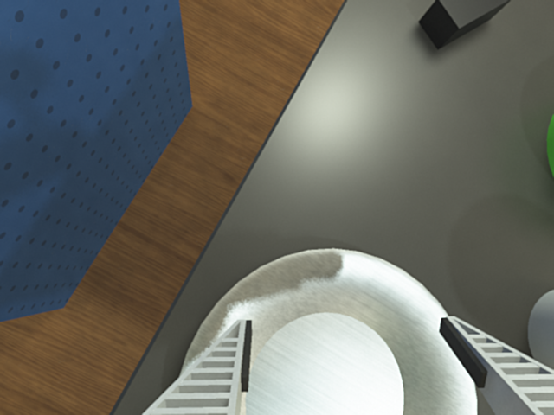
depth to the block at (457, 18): 0.22 metres.
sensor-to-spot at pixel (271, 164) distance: 0.21 metres.
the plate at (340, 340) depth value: 0.19 metres.
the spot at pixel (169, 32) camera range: 0.75 metres.
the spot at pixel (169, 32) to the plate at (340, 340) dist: 0.74 metres.
